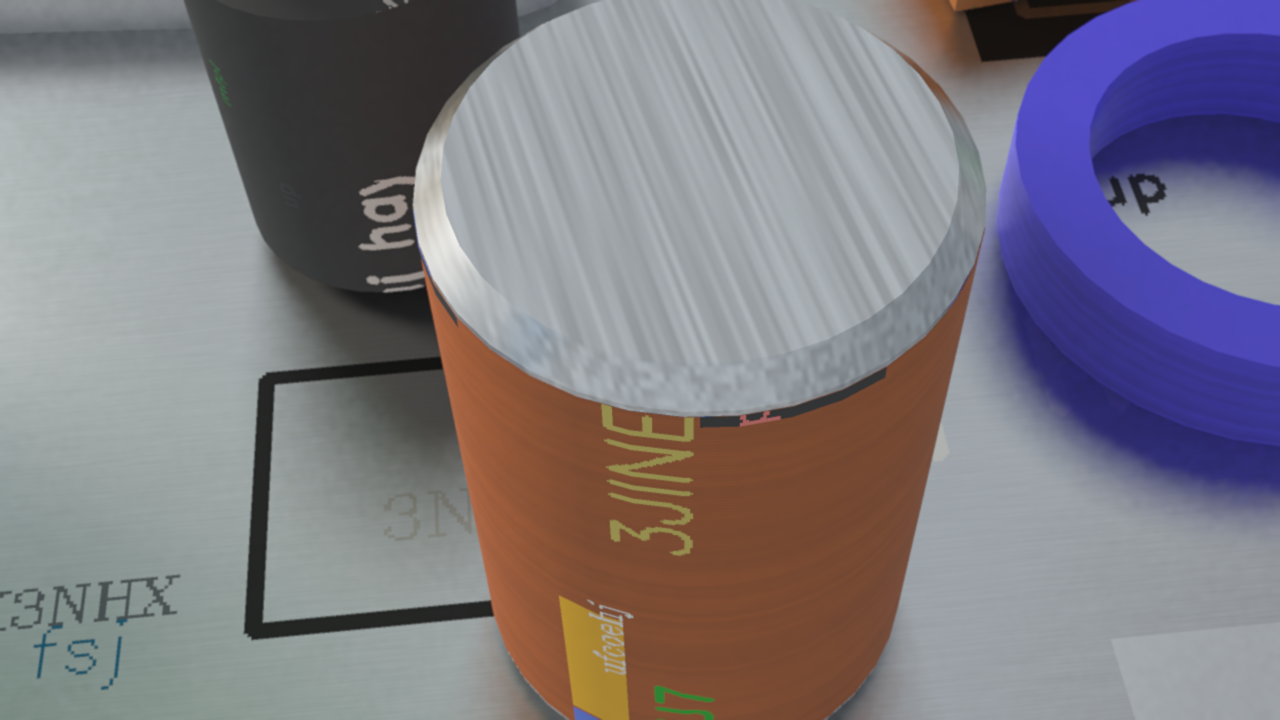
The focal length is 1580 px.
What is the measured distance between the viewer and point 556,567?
22.4cm

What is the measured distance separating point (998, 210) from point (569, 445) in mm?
173

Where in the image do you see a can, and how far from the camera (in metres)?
[698, 345], 0.183 metres

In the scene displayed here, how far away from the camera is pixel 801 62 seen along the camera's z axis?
8.33 inches

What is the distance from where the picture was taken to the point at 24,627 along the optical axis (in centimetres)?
28.7

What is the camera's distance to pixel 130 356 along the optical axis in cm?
32.3

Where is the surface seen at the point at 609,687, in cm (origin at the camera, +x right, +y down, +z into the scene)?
(-0.5, 5.1, 24.8)

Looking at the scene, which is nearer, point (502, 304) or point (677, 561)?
point (502, 304)

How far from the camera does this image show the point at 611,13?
0.716ft

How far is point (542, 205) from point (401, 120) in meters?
0.10

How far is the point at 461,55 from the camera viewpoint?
0.936 ft

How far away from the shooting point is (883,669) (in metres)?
0.28

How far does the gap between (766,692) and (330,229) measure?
129mm

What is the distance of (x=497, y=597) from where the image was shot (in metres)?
0.26

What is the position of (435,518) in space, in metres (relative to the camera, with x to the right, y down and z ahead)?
(-0.039, 0.030, 0.298)

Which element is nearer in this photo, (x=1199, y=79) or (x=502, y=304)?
(x=502, y=304)
